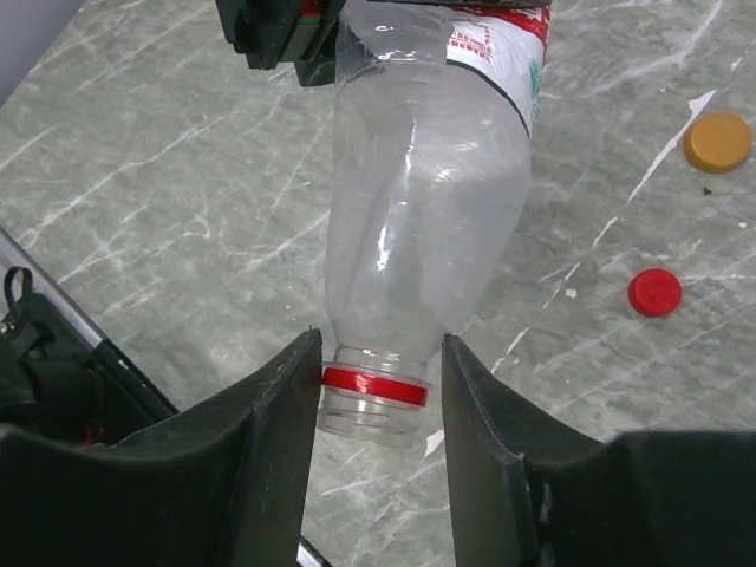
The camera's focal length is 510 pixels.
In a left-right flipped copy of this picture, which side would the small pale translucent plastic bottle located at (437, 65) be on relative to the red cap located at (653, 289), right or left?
right
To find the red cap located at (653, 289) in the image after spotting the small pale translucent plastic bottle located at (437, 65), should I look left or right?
right
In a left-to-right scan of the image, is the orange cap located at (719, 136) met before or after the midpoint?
after
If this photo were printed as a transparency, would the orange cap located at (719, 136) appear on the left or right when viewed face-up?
right
